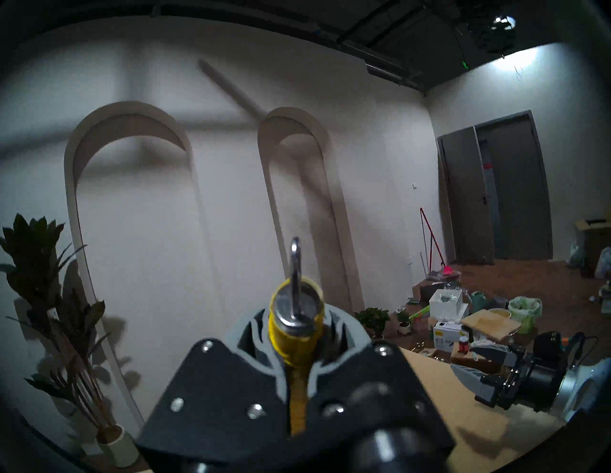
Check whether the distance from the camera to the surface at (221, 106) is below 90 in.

Yes

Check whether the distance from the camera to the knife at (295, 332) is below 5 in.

Yes

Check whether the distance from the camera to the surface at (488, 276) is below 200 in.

Yes

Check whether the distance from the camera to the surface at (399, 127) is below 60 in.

No

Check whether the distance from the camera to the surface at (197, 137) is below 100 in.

Yes

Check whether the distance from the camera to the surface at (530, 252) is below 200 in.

Yes

